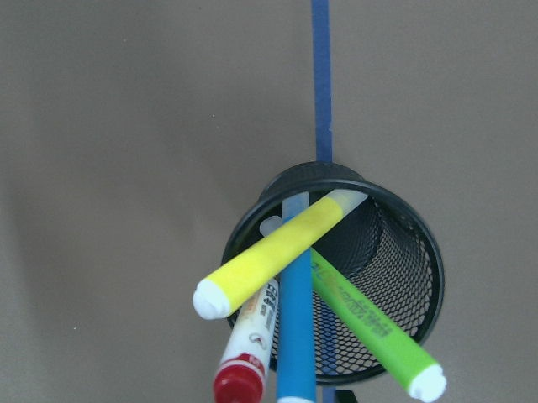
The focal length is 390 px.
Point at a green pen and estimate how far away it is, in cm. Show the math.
Pixel: (371, 324)
Edges: (358, 338), (384, 314)
Span in the image = sqrt((384 - 358)**2 + (338 - 314)**2) = 35 px
Actual span ~ 1.5 cm
Distance = focal length * actual span / span in the image = 390 * 1.5 / 35 = 16.7 cm
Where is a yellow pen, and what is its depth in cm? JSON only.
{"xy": [272, 255], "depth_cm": 15.8}
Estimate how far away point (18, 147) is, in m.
0.25
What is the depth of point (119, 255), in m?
0.26
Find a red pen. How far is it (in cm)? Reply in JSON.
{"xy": [245, 370], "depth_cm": 11.6}
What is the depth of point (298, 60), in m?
0.23
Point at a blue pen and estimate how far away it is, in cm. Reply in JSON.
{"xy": [296, 327], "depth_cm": 15.8}
